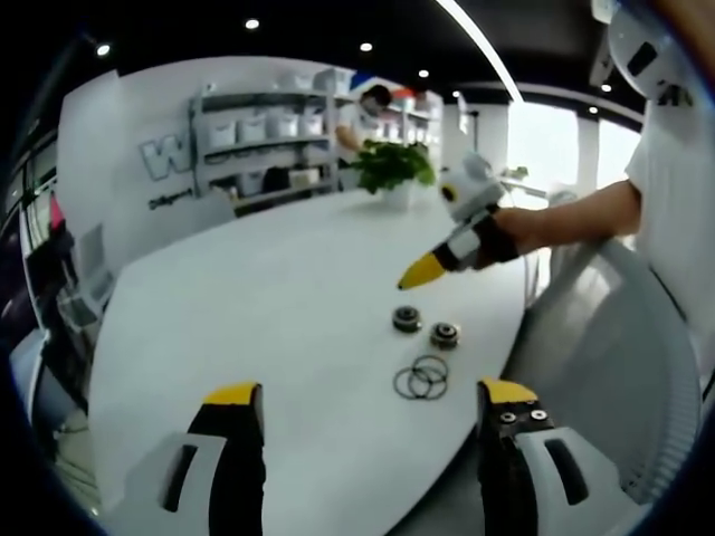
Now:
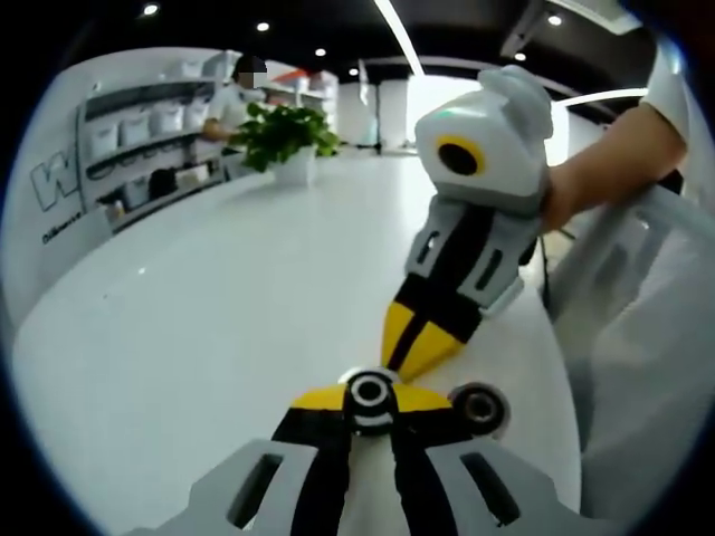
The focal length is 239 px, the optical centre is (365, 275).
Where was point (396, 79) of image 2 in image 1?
[497, 104]
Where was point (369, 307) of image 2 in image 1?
[421, 290]
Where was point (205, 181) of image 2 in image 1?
[315, 183]
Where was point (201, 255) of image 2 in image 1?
[330, 248]
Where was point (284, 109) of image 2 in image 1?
[392, 145]
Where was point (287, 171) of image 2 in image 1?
[393, 197]
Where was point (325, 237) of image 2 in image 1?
[410, 252]
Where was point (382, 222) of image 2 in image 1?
hidden
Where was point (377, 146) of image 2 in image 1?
hidden
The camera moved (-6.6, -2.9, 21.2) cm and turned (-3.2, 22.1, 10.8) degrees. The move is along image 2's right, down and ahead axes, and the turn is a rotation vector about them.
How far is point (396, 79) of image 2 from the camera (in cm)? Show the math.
Match in image 1: (497, 104)
Lens distortion: too large to triangulate
Estimated depth ≈ 379.2 cm
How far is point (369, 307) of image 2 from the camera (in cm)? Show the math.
Match in image 1: (421, 290)
Lens distortion: small
Without the rotation = (421, 290) rotated by (3.2, -22.1, -10.8) degrees = (329, 275)
Parallax in x = 329 − 369 = -40 px
Pixels from centre = 329 − 365 = -36 px
Depth = (focal length × move right − pixels from centre × move ahead) ÷ parallax = (239 × (-6.6) − (-36) × 21.2) ÷ (-40) = (-1577.4 − (-763.2)) ÷ (-40) = -814.2 ÷ (-40) = 20.4 cm
